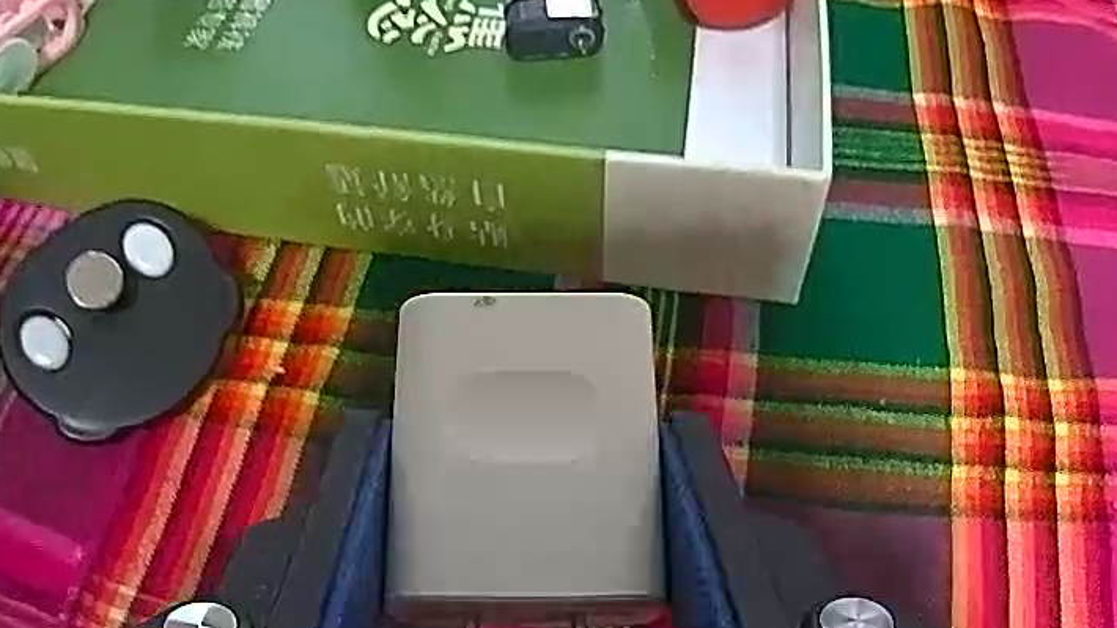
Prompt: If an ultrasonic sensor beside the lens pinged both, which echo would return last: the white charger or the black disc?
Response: the black disc

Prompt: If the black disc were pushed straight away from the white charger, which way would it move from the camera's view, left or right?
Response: left

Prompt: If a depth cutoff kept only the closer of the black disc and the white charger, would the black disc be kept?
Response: no

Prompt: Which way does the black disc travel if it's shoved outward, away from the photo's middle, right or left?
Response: left

